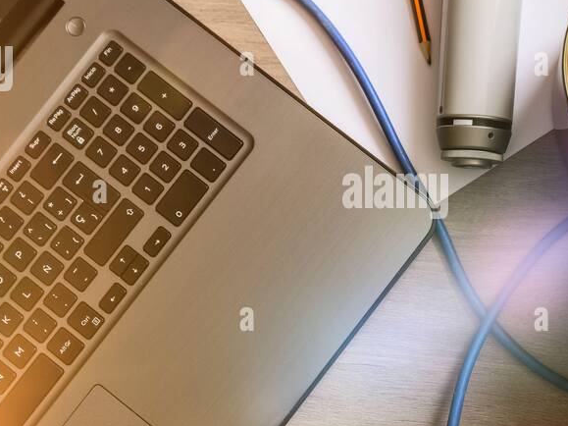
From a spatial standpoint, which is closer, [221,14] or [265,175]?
[265,175]

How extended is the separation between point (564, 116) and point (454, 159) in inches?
3.7

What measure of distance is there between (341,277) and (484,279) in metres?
0.14

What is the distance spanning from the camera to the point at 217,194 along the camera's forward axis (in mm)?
568

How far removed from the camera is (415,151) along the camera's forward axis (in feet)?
2.11

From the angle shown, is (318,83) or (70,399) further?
(318,83)

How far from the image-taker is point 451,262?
61 cm

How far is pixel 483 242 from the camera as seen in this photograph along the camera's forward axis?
62 cm

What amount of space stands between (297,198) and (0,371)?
24 centimetres

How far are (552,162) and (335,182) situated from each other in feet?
0.65

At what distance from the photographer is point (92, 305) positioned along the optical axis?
1.86ft

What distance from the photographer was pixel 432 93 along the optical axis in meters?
0.65

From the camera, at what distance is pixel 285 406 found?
21.9 inches

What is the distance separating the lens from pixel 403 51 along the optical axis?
25.7 inches

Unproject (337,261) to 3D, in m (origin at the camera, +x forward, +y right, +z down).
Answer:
(0.56, 0.04, 0.04)

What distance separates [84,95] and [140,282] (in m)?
0.15

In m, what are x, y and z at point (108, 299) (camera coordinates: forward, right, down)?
(0.57, -0.12, 0.06)

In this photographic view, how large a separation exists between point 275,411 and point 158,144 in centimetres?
21

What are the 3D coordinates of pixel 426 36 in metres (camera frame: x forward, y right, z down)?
(0.65, 0.12, -0.15)

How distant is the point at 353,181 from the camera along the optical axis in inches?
22.2
